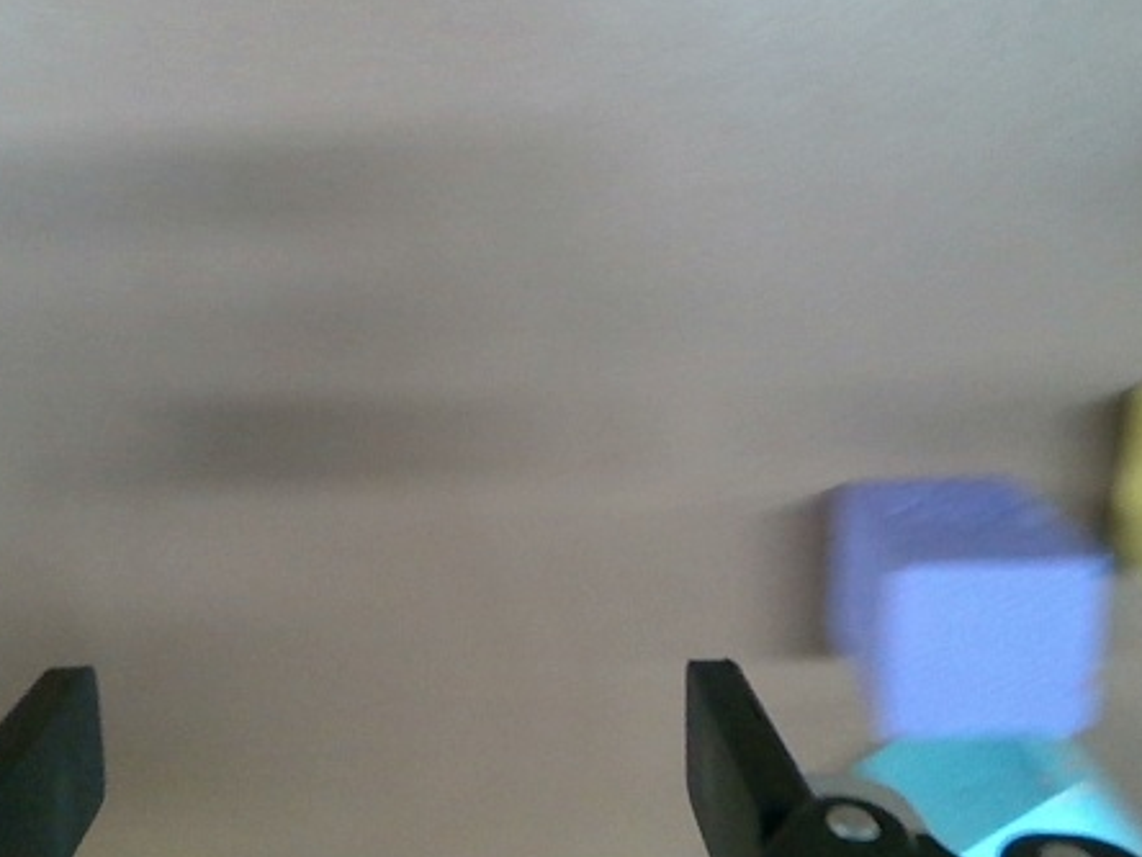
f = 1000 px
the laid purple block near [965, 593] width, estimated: 86 mm
